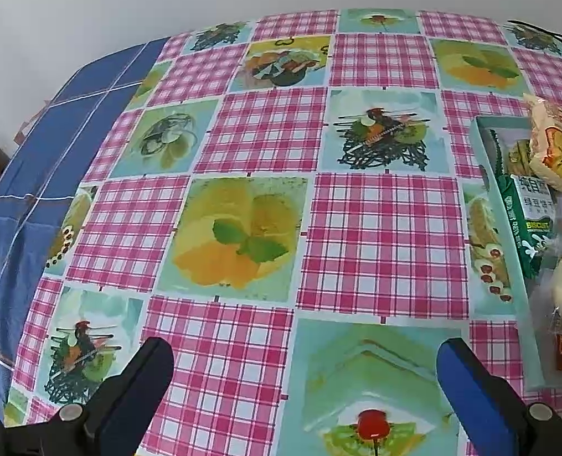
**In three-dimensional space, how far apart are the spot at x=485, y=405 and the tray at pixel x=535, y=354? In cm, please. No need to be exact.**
About 14 cm, straight-line.

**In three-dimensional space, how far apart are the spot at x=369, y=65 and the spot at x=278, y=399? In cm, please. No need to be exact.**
About 36 cm, straight-line.

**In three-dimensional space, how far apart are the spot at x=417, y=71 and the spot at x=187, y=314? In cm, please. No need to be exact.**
About 35 cm, straight-line.

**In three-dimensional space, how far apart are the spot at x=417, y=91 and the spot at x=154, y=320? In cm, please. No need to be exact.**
About 34 cm, straight-line.

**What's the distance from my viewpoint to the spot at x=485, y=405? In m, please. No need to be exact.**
Approximately 0.07 m.

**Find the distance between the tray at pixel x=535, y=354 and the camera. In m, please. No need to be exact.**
Maybe 0.15 m.

